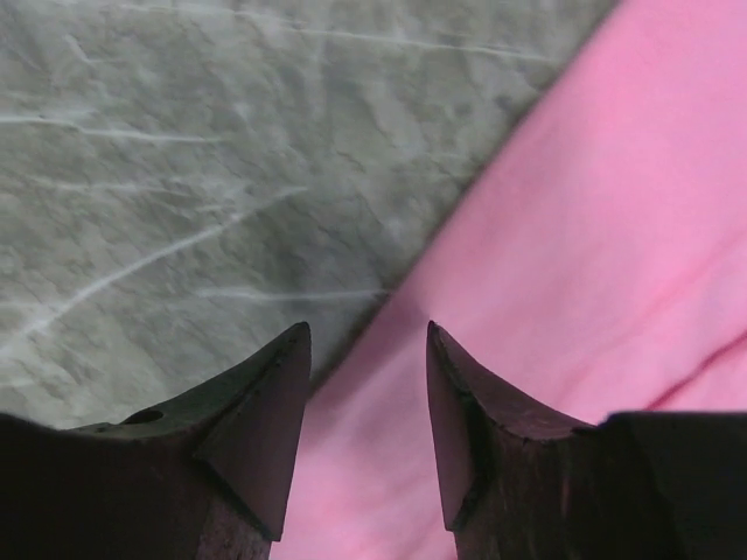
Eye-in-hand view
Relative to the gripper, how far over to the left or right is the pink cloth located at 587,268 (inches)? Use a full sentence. The off-center distance of the pink cloth located at 587,268 from the gripper centerline is 3.2 in right.
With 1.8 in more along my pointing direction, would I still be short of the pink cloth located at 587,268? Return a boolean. false
